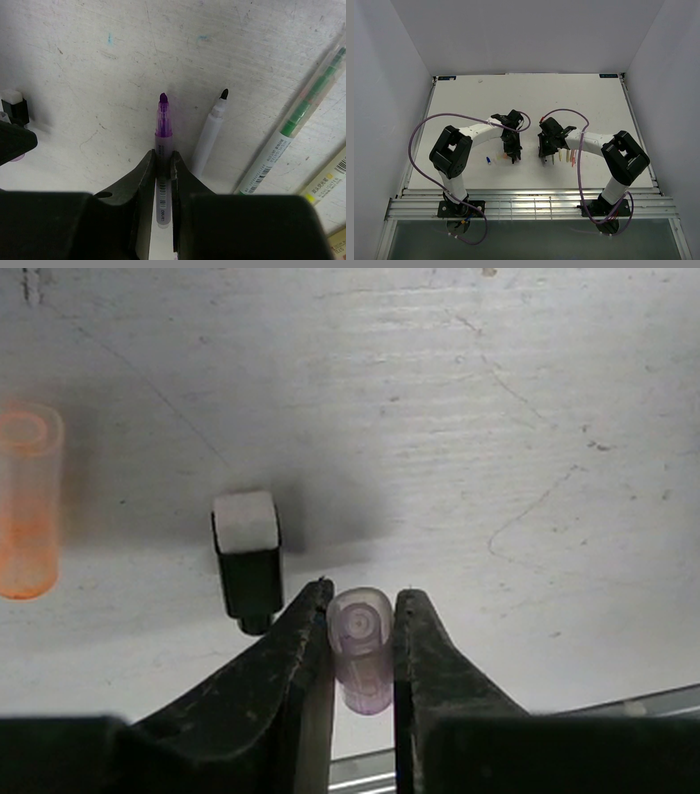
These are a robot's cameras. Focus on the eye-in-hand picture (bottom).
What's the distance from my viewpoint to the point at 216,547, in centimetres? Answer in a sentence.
The distance from the camera to the point at 216,547 comes out to 13.7cm.

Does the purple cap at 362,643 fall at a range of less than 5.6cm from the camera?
no

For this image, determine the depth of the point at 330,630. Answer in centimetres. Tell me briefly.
The point at 330,630 appears at a camera distance of 12.5cm.

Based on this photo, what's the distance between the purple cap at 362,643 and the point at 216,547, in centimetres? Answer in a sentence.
The straight-line distance between the purple cap at 362,643 and the point at 216,547 is 3.4cm.

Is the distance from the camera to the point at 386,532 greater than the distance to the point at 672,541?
no

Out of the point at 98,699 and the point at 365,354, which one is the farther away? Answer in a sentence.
Of the point at 98,699 and the point at 365,354, the one farther from the camera is the point at 98,699.

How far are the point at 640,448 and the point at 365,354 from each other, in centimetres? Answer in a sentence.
The vector from the point at 640,448 to the point at 365,354 has a length of 7.3cm.

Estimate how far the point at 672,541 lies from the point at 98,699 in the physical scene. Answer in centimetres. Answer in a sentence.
The distance separating the point at 98,699 and the point at 672,541 is roughly 16.3cm.

